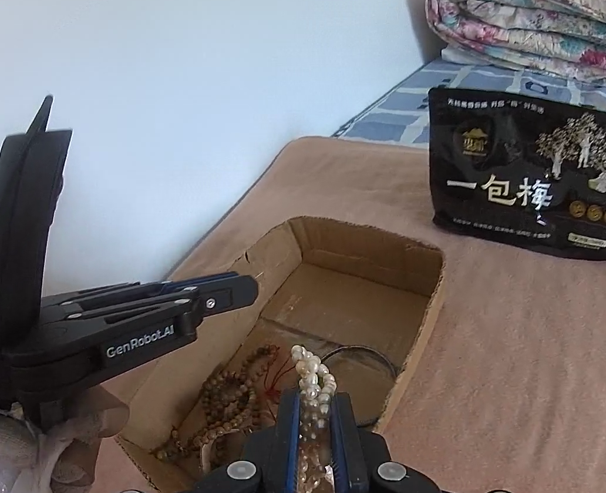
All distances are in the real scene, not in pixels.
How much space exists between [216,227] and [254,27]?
32.4cm

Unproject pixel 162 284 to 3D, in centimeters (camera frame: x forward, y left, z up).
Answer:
(20.6, 8.5, -2.1)

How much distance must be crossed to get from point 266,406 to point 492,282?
0.24 meters

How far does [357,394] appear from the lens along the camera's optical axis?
260 mm

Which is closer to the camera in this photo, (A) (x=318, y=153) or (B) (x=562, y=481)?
(B) (x=562, y=481)

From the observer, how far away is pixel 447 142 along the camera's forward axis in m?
0.33

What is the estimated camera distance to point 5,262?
9.9 centimetres

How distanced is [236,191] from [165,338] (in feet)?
1.40

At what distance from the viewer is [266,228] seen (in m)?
0.46

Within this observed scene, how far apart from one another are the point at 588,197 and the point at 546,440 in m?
0.23

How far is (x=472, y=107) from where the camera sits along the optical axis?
30.7cm

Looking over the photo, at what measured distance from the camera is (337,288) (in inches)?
13.68

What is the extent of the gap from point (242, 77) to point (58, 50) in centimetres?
27.8

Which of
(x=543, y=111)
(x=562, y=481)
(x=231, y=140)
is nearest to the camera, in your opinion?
(x=562, y=481)

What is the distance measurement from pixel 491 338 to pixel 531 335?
0.04m

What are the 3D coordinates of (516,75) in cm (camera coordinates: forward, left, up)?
(75.4, -54.7, 47.6)

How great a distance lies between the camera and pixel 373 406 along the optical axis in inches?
9.83

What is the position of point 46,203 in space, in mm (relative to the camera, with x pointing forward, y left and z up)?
(110, 95, 20)

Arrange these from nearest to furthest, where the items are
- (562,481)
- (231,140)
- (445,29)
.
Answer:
(562,481) < (231,140) < (445,29)

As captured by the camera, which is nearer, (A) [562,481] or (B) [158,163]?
(A) [562,481]

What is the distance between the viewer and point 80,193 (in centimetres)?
35.7

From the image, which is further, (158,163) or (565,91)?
(565,91)

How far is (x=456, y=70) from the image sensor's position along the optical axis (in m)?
0.85
